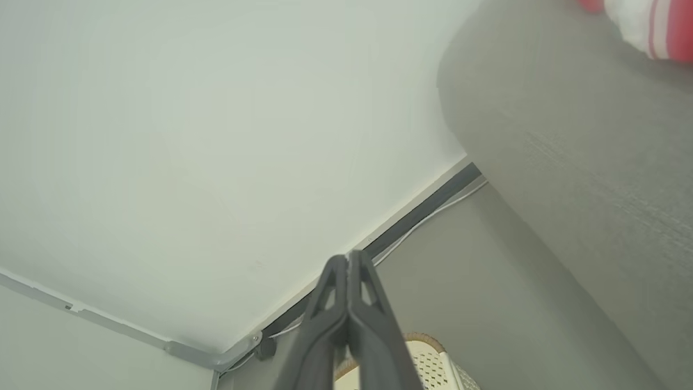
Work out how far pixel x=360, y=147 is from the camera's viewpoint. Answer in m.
~0.745 meters
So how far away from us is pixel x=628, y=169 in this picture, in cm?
~20.3 centimeters
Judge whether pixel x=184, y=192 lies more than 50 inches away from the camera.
no
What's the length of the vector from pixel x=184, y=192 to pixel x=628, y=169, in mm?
~748 millimeters
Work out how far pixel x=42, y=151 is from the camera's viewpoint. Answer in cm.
~65.0 centimeters
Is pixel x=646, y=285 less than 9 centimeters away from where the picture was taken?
no
